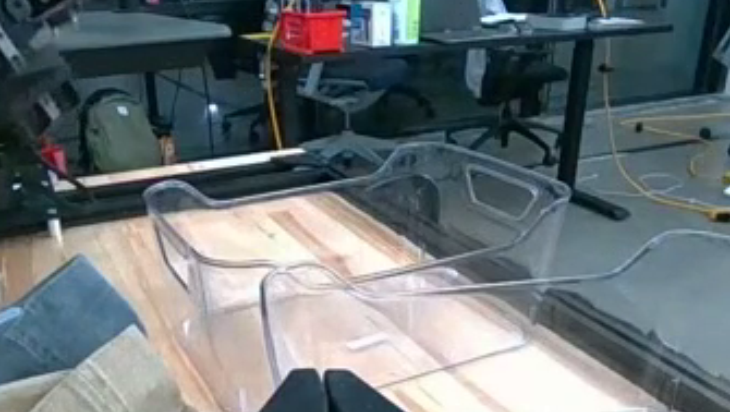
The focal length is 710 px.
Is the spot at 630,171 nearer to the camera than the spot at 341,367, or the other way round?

spot at 341,367

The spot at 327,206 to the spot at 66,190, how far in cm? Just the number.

29.3

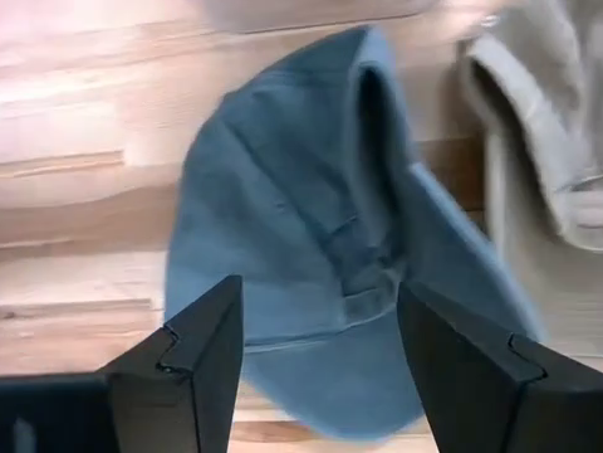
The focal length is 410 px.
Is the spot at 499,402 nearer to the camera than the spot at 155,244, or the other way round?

spot at 499,402

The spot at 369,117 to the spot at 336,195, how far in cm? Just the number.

6.7

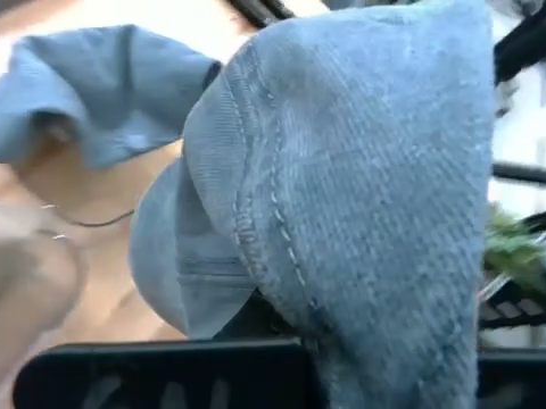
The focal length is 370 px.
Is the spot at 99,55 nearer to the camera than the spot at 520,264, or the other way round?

spot at 99,55

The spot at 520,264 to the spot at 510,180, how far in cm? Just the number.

13.2

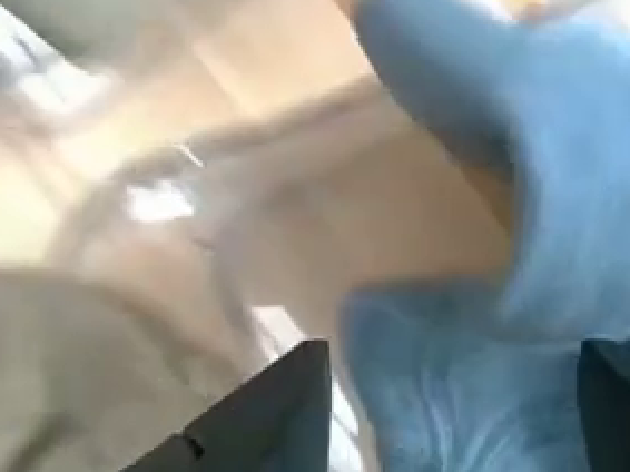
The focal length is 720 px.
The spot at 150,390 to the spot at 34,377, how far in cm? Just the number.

3.4

